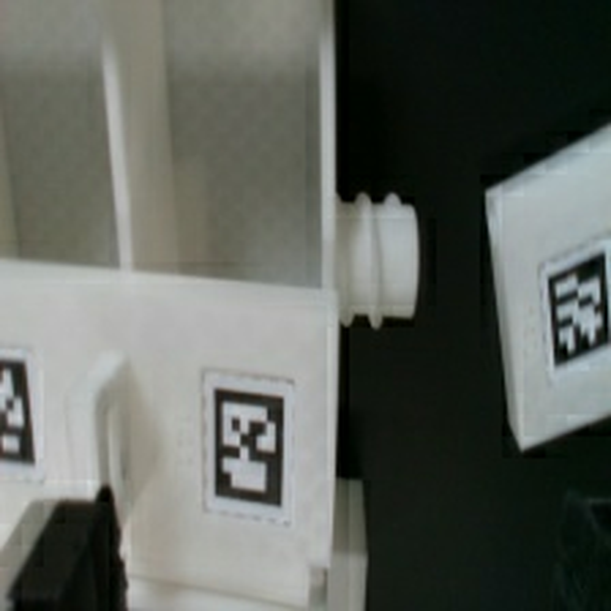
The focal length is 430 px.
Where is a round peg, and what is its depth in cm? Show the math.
Position in the image: (383, 255)
Opposite edges: (336, 260), (418, 260)
Apparent size = 418 − 336 = 82 px
Actual size ≈ 2.5 cm
Depth = focal length × actual size ÷ apparent size = 430 × 2.5 ÷ 82 = 13.1 cm
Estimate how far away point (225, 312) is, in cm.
11.9
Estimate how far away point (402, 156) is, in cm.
16.2
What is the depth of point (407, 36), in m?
0.15
